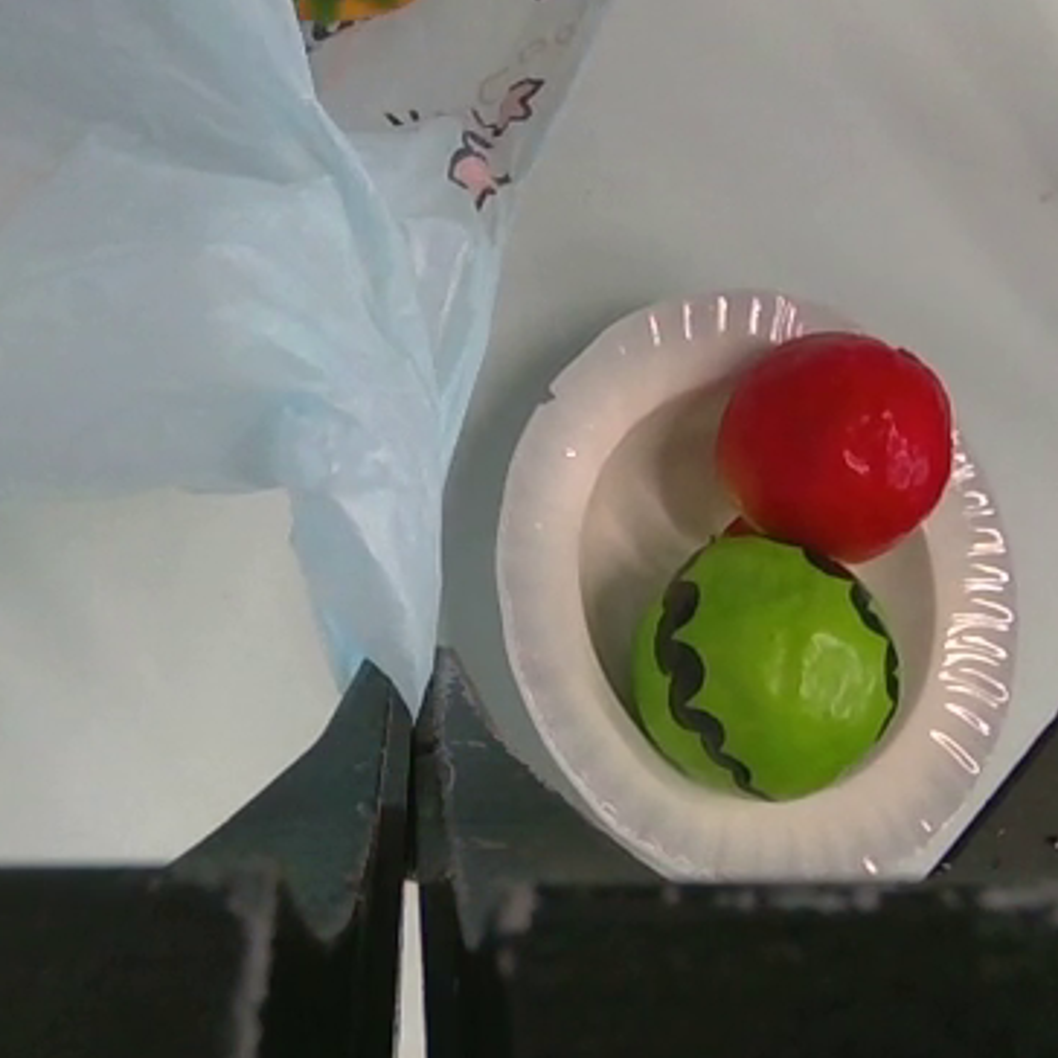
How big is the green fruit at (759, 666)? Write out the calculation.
Physical span ≈ 7.6 cm
Opposite edges: (672, 579), (855, 762)
Apparent span = √((855 - 672)² + (762 - 579)²) = 259 px
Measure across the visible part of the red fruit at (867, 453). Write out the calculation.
Physical span ≈ 7.4 cm
Opposite edges: (726, 406), (947, 480)
Apparent span = √((947 - 726)² + (480 - 406)²) = 233 px
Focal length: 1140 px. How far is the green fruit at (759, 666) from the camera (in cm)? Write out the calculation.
Distance = focal length × physical span / apparent span = 1140 × 7.6 / 259 = 33.5 cm
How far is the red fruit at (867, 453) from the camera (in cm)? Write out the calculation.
Distance = focal length × physical span / apparent span = 1140 × 7.4 / 233 = 36.2 cm
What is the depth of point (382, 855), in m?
0.09
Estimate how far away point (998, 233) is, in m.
0.51
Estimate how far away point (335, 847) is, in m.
0.08
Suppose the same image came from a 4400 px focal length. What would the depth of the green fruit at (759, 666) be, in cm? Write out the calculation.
Distance = focal length × physical span / apparent span = 4400 × 7.6 / 259 = 129.1 cm
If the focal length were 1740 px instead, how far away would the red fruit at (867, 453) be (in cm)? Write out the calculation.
Distance = focal length × physical span / apparent span = 1740 × 7.4 / 233 = 55.3 cm
